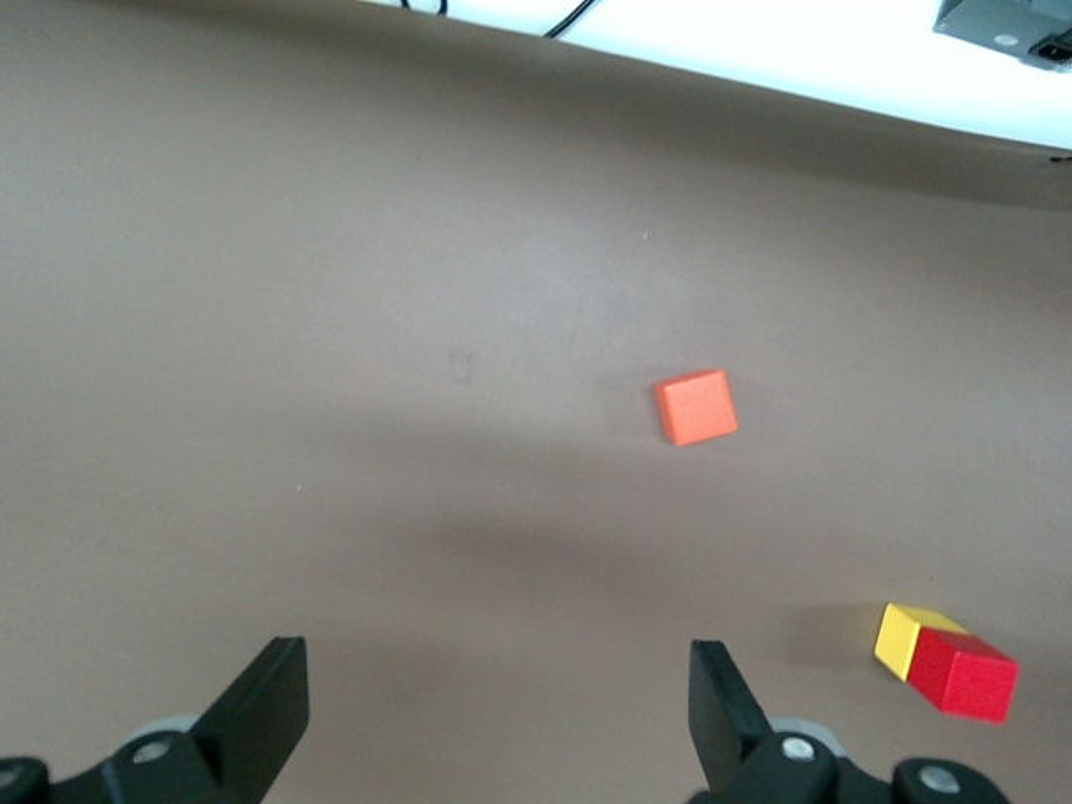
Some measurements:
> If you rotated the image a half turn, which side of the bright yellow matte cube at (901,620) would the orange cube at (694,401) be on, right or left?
Right.
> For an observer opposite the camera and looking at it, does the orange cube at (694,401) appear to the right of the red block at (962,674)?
Yes.
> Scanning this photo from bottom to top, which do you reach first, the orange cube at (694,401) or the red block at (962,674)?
The red block.
